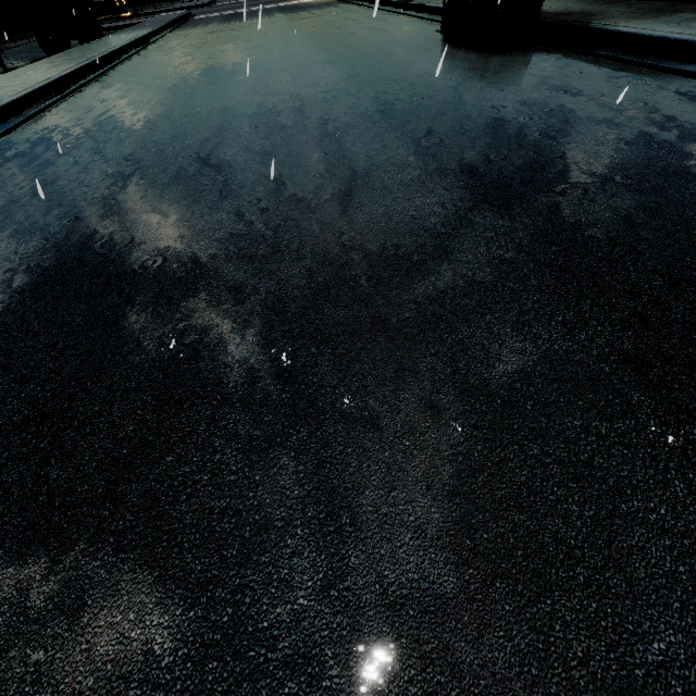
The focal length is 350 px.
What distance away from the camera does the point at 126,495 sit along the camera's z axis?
1.53 meters

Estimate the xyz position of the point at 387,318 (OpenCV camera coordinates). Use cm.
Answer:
(24, -18, 213)

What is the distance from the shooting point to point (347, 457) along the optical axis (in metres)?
1.55

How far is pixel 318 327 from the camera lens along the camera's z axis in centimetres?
213

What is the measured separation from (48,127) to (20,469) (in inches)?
310

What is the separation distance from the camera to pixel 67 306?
8.38 ft

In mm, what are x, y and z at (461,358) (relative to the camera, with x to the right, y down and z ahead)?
(608, 55, 1863)

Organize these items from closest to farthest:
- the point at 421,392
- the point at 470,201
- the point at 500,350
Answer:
the point at 421,392, the point at 500,350, the point at 470,201

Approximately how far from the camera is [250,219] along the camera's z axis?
10.5ft

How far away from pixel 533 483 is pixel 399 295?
1305 mm

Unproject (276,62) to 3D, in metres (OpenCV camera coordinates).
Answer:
(-1.83, -7.34, 8.95)

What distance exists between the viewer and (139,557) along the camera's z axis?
1.36 meters

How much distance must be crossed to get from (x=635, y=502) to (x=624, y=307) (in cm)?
118

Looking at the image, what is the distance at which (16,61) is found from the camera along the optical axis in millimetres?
18594

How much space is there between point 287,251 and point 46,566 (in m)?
2.25

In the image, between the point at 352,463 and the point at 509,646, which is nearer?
the point at 509,646

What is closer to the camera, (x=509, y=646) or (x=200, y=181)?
(x=509, y=646)

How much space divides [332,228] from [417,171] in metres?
1.31

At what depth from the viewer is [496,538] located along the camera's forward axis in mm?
1280

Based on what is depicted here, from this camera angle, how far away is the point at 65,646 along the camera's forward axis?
1192 millimetres

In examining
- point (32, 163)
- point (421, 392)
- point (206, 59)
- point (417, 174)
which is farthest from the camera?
point (206, 59)

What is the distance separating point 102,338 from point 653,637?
2954 millimetres

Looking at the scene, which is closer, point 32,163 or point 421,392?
point 421,392
